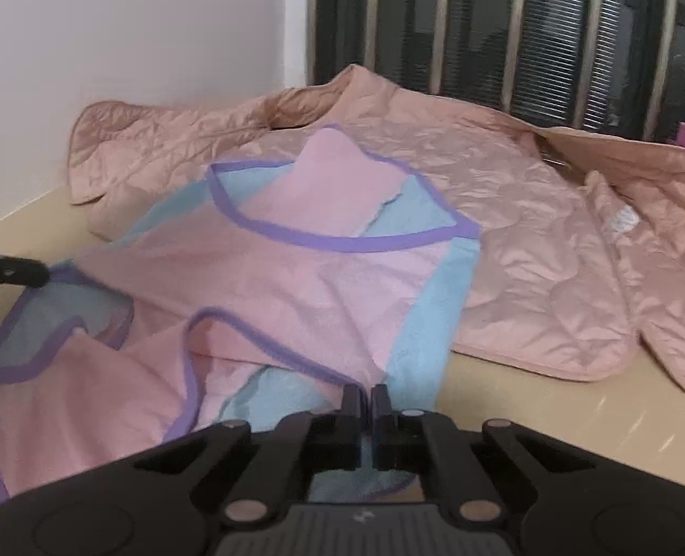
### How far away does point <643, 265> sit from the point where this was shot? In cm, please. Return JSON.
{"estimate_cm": 27.8}

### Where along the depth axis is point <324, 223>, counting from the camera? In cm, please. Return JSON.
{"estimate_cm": 32.1}

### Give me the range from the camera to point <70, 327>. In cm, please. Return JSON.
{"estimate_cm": 21.8}

